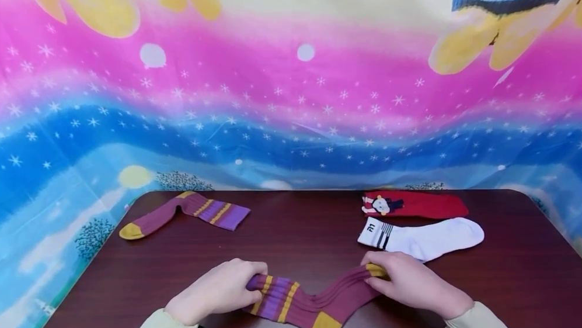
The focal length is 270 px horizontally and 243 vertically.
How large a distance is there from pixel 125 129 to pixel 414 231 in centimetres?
65.6

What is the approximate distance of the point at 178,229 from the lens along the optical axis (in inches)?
25.08

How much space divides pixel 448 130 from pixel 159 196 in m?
0.73

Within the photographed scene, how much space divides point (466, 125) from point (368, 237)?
1.089ft

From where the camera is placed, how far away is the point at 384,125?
50.2 cm

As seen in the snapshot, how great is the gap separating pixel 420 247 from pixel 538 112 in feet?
1.26

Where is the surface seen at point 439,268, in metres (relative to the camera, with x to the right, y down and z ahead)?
(0.281, 0.219, 0.482)

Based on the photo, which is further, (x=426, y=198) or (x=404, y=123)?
(x=426, y=198)

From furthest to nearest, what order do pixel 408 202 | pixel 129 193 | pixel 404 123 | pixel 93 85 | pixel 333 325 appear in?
pixel 129 193 > pixel 408 202 > pixel 93 85 > pixel 404 123 > pixel 333 325

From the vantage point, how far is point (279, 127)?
53.6 cm

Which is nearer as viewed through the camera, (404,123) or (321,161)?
(404,123)

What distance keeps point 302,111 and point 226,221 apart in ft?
1.08

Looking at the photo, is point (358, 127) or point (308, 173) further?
point (308, 173)

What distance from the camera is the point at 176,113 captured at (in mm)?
536

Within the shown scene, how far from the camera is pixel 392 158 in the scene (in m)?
0.56

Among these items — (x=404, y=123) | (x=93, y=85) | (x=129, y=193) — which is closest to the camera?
(x=404, y=123)

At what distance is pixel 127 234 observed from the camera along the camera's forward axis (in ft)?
2.01

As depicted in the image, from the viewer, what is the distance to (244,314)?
0.46 meters

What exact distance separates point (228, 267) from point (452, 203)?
21.12 inches

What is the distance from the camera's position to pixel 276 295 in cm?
46.2

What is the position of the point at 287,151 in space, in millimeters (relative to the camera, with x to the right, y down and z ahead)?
(-6, -29, 578)

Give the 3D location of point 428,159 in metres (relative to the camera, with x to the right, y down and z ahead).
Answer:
(0.314, -0.012, 0.603)

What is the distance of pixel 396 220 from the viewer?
0.59 metres
